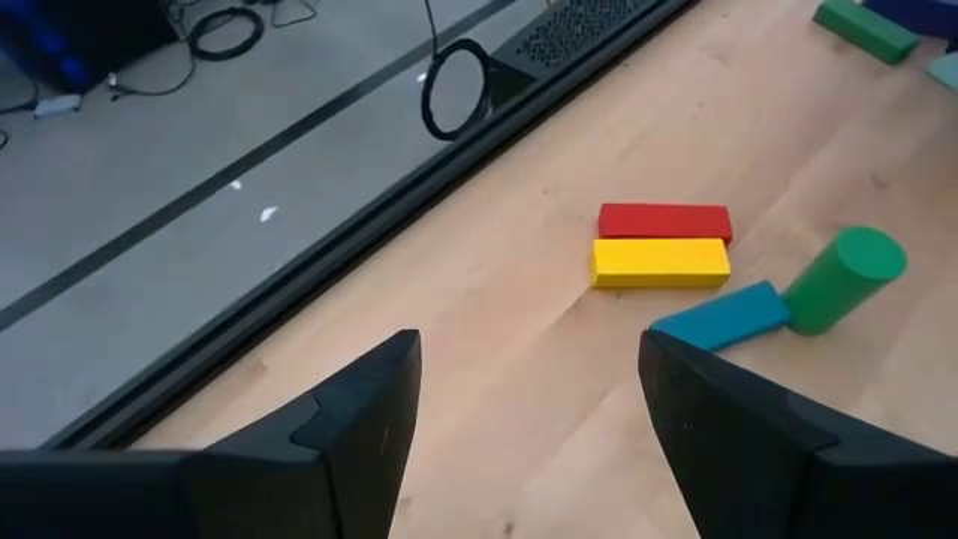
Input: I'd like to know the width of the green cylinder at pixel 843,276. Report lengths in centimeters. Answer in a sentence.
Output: The real width of the green cylinder at pixel 843,276 is roughly 3.0 cm.
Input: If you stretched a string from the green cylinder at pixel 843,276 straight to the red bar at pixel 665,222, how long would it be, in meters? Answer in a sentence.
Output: The real-world distance between the green cylinder at pixel 843,276 and the red bar at pixel 665,222 is approximately 0.094 m.
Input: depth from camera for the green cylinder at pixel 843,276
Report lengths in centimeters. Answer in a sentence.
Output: The green cylinder at pixel 843,276 appears at a camera distance of 22.3 cm.
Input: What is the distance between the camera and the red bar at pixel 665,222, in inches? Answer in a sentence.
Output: The depth of the red bar at pixel 665,222 is 11.4 in.
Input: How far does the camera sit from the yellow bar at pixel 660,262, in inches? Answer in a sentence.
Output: Along the camera's viewing axis, the yellow bar at pixel 660,262 is 10.9 in out.
